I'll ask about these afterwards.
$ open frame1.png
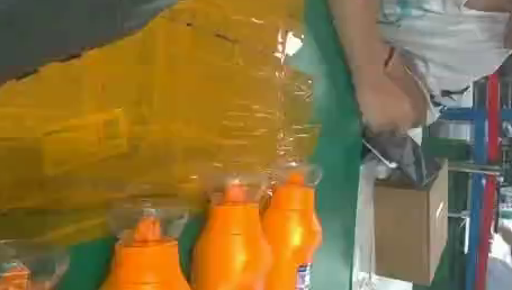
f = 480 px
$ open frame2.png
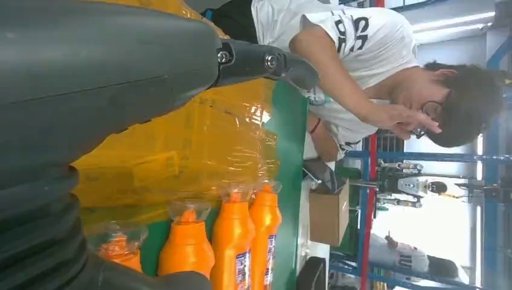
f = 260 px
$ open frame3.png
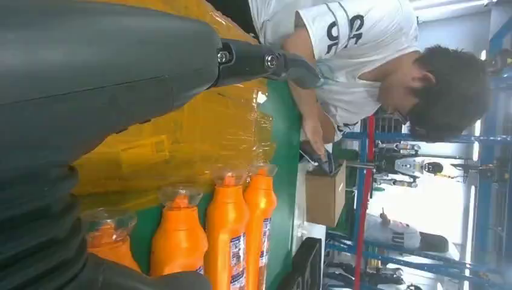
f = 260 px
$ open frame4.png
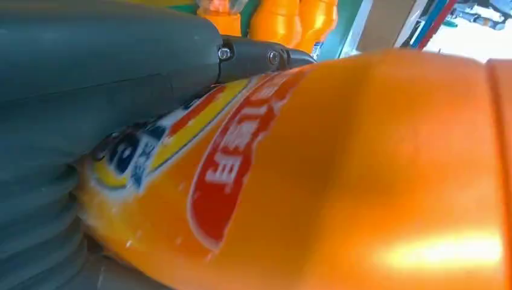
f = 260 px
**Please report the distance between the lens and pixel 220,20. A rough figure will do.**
11 in.

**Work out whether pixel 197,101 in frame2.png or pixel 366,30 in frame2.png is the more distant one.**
Pixel 366,30 in frame2.png.

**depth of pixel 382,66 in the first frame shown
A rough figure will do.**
34 in.

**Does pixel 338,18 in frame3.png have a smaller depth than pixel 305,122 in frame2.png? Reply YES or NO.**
YES.

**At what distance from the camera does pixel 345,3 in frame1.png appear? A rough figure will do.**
30 in.

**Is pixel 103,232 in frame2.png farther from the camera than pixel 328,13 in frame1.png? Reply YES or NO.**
NO.

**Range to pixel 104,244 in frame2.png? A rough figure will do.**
11 in.

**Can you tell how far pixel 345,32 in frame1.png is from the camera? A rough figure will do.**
31 in.

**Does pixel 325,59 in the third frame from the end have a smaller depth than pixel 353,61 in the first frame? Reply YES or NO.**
YES.

